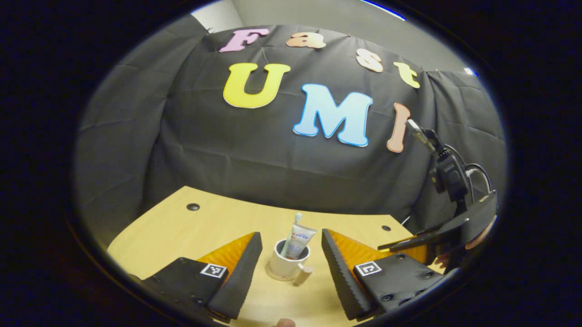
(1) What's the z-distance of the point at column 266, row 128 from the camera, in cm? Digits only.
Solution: 71.0
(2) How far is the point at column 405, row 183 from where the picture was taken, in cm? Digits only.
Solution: 76.4
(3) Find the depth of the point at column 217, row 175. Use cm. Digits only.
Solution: 76.5
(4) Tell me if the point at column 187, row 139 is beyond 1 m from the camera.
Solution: no
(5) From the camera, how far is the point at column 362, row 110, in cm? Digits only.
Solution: 69.3
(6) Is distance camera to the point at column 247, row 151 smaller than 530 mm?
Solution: no
